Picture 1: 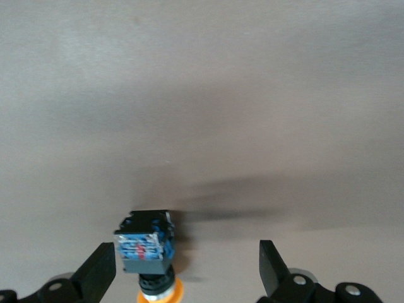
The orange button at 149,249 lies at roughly 6.5 inches from the camera.
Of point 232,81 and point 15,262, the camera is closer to point 232,81.
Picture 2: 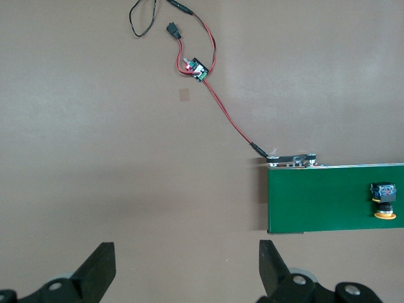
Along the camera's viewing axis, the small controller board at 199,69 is 22.6 inches out.
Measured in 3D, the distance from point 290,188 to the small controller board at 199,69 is 13.6 inches.
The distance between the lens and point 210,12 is 22.3 inches.
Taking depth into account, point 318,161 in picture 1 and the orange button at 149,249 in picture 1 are 4.9 inches apart.
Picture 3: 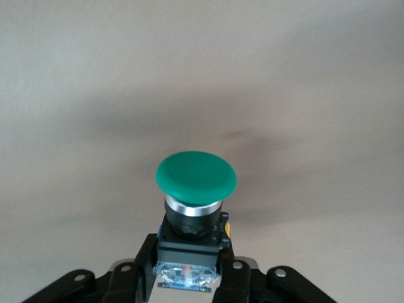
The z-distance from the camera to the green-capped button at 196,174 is 4.8 inches.
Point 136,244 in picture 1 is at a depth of 6.5 inches.
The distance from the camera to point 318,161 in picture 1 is 6.1 inches.
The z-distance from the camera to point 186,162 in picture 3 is 5.0 inches.
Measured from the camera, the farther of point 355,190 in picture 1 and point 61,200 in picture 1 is point 61,200 in picture 1.
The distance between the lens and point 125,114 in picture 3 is 6.5 inches.
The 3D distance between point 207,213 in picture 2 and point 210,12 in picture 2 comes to 19.1 inches.
